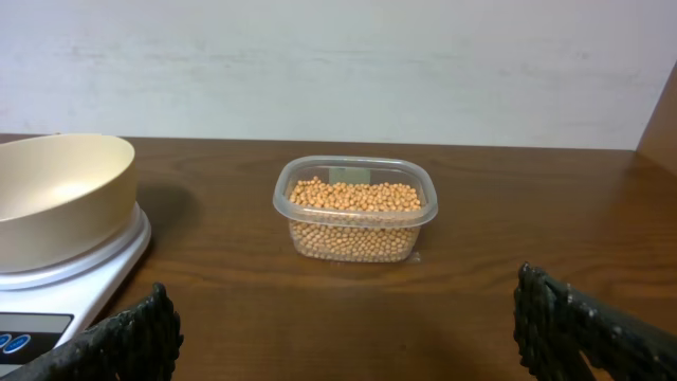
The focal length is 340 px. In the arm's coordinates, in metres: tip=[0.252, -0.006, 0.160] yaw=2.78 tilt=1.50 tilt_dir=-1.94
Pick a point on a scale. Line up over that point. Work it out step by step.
Scale: pixel (55, 296)
Where the gripper would land: below the picture
Offset right in the picture ~ -0.226 m
Offset up in the picture ~ 0.136 m
Picture right, in the arm's axes = (cos(yaw), sin(yaw)) = (cos(2.78), sin(2.78)) = (-0.935, 0.354)
Picture up, in the arm's axes = (-sin(yaw), cos(yaw)) = (-0.354, -0.935)
Move = offset right * picture right + offset up * picture up = -0.226 * (-0.935, 0.354) + 0.136 * (-0.354, -0.935) = (0.163, -0.207) m
Target = tip + move = (0.252, -0.006) + (0.163, -0.207) = (0.415, -0.213) m
Length of the move = sqrt(0.163**2 + (-0.207)**2) = 0.263 m
Lined up to begin with (within 0.02 m)? 0.263 >= 0.02, so no
